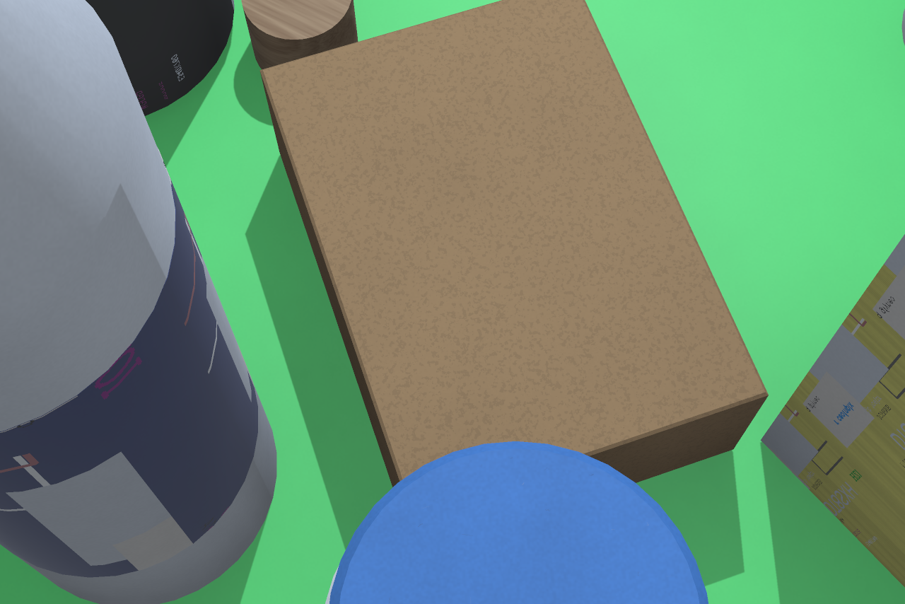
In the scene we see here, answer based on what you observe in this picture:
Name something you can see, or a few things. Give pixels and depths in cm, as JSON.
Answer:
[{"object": "cylinder", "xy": [298, 28], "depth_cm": 40.4}]

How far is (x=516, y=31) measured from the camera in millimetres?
378

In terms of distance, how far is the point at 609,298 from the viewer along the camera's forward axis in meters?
0.346

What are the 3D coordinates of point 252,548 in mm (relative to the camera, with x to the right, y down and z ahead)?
(-55, 68, 369)

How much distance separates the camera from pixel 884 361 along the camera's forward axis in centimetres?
29.5

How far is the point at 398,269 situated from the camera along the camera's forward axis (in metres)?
0.349

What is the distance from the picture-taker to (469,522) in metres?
0.239

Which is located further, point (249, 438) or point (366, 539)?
point (249, 438)

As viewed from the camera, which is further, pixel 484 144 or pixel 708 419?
pixel 484 144

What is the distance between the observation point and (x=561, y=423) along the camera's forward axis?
33.3cm

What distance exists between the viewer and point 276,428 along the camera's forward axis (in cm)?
38.2

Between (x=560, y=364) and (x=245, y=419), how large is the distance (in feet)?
0.262

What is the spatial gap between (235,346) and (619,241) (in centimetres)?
10.6

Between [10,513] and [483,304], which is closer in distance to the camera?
[10,513]

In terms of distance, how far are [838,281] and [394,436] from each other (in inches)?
5.99

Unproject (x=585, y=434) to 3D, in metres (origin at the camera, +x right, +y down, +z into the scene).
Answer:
(0.033, 0.033, 0.331)

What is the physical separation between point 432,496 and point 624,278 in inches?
4.91

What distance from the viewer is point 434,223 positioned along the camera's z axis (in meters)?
0.354
